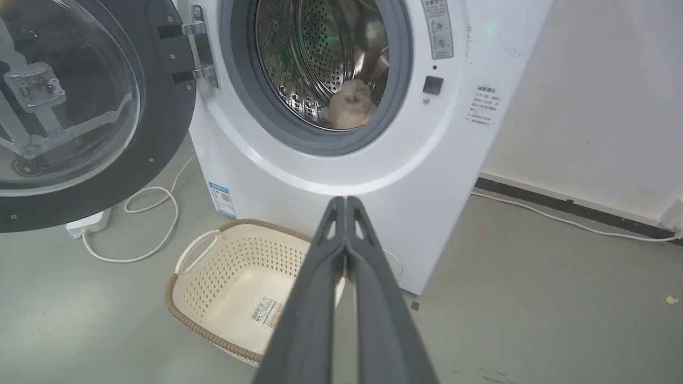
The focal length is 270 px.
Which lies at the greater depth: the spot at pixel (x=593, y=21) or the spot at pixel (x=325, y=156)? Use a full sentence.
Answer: When the spot at pixel (x=593, y=21) and the spot at pixel (x=325, y=156) are compared by camera distance, the farther is the spot at pixel (x=593, y=21).
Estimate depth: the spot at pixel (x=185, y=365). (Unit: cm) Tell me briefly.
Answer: The depth of the spot at pixel (x=185, y=365) is 49.8 cm.
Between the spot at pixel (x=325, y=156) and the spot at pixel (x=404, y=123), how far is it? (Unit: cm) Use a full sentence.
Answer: The segment joining the spot at pixel (x=404, y=123) and the spot at pixel (x=325, y=156) has a length of 16.8 cm.
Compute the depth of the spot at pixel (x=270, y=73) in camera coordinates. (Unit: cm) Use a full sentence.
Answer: The range from the camera to the spot at pixel (x=270, y=73) is 56.9 cm.
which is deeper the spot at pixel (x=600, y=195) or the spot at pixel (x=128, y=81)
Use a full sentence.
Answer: Measured from the camera, the farther of the spot at pixel (x=600, y=195) and the spot at pixel (x=128, y=81) is the spot at pixel (x=600, y=195).
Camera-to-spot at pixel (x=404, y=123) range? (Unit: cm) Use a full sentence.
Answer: The range from the camera to the spot at pixel (x=404, y=123) is 40.6 cm.
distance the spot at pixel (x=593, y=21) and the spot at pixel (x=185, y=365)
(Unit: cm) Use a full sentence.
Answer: The spot at pixel (x=185, y=365) lies at a distance from the spot at pixel (x=593, y=21) of about 119.7 cm.
